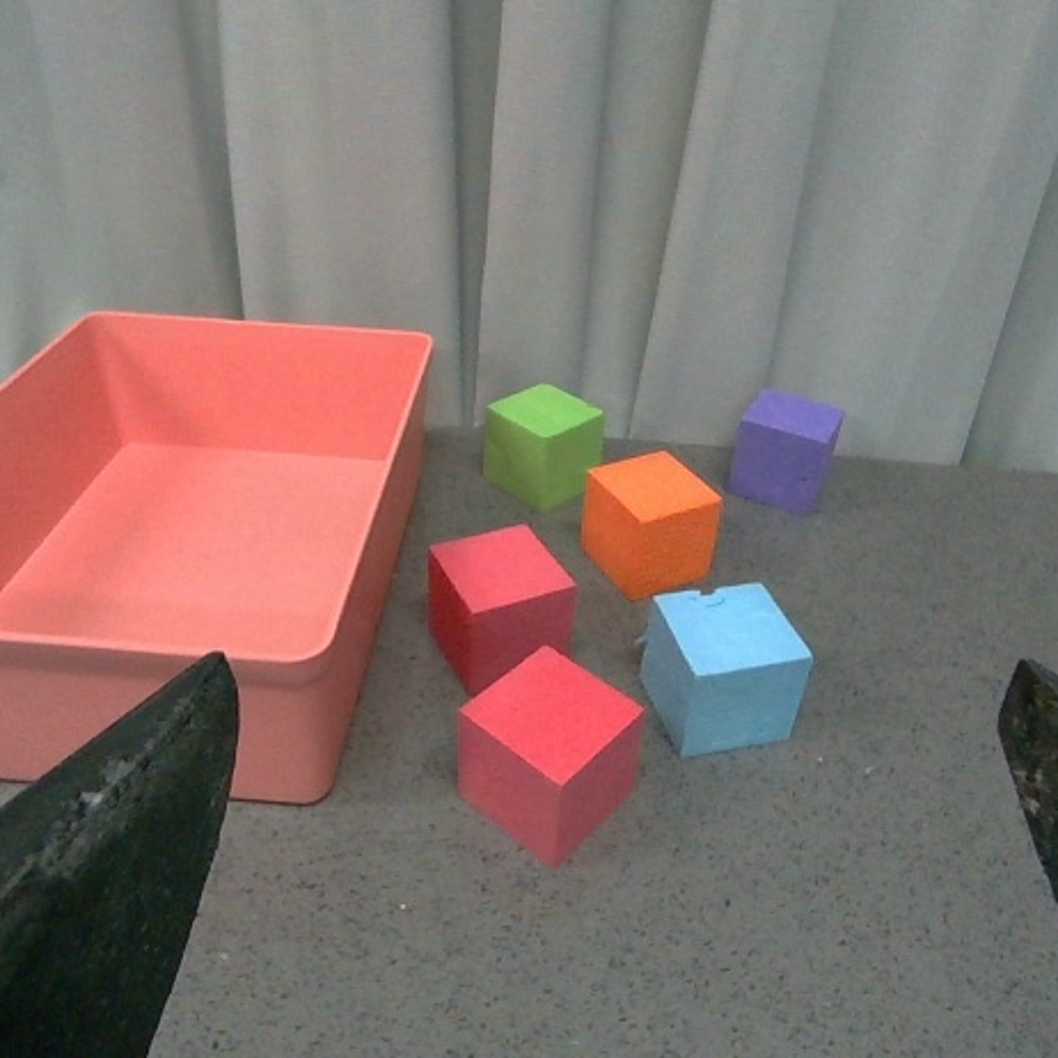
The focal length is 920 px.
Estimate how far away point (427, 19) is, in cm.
59.0
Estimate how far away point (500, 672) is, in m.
0.48
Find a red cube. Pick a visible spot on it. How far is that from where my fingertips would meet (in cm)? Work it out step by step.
Where the fingertips would meet: at (619, 687), depth ≈ 10.2 cm
Red cube: at (553, 736), depth ≈ 38.8 cm
Forward = object depth − fingertip depth = 38.8 − 10.2 = 28.6 cm
Right of the fingertips ≈ 0.1 cm
Down from the fingertips ≈ 7.3 cm
Straight-line distance = √(forward² + right² + down²) = √(28.6² + 0.1² + 7.3²) = 29.5 cm
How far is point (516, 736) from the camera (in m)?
0.39
